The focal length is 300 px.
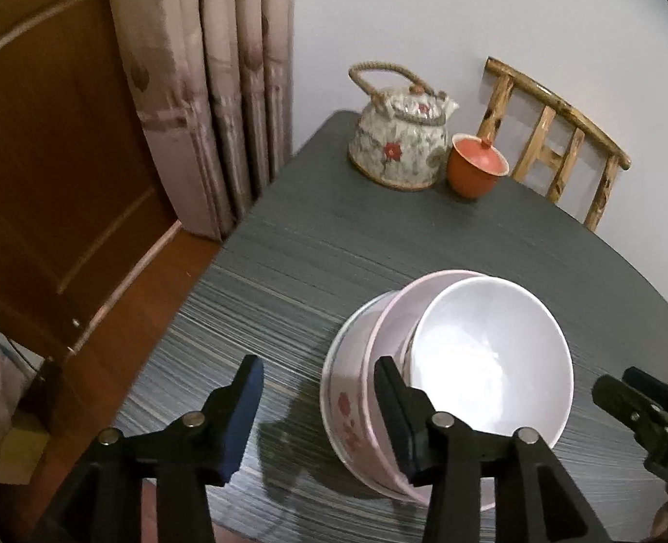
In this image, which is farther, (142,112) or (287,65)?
(287,65)

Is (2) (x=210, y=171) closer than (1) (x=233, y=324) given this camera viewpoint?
No

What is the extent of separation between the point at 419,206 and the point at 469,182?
0.264 ft

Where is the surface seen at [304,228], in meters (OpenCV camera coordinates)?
(-0.032, -0.047, 0.318)

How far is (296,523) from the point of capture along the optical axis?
16.8 cm

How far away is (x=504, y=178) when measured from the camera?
0.45m

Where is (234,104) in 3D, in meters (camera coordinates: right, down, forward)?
(-0.226, -0.390, 0.585)

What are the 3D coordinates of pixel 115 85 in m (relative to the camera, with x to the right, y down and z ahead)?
(-0.467, -0.415, 0.419)

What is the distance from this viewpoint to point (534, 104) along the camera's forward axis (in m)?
0.46

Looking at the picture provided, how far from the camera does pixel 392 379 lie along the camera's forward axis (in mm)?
99

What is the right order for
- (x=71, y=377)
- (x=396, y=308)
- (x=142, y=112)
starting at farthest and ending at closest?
(x=71, y=377), (x=142, y=112), (x=396, y=308)

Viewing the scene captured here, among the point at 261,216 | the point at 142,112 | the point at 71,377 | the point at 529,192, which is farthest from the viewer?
the point at 71,377

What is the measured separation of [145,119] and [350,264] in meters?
0.60

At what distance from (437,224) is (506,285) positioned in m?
0.21

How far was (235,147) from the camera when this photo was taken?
26.88 inches

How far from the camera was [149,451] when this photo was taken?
60mm

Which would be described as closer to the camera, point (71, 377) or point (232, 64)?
point (232, 64)

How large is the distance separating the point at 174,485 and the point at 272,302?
221mm

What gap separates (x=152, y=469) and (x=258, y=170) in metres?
0.88

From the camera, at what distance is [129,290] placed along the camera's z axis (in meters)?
0.77

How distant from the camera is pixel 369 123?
334 mm

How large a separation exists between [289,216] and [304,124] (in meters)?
0.62

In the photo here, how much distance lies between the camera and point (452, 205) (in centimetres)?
37.8
